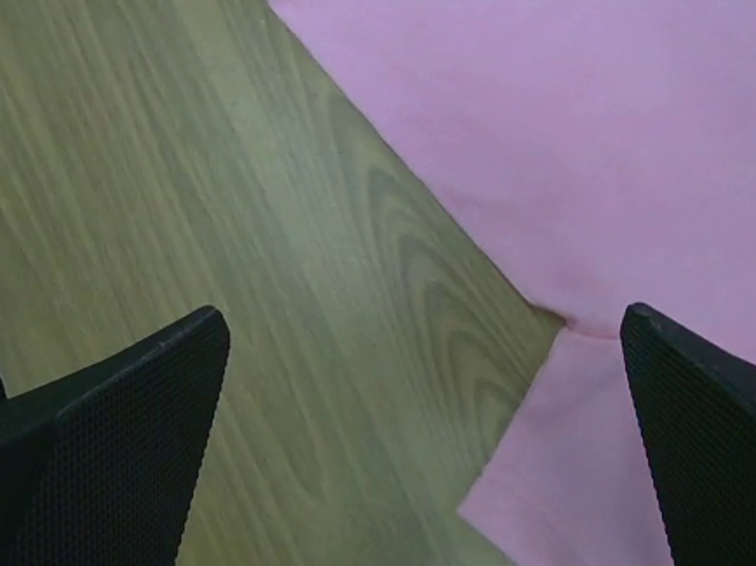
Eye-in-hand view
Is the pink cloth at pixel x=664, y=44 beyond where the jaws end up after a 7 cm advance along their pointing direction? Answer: Yes
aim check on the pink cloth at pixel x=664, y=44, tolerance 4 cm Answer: No
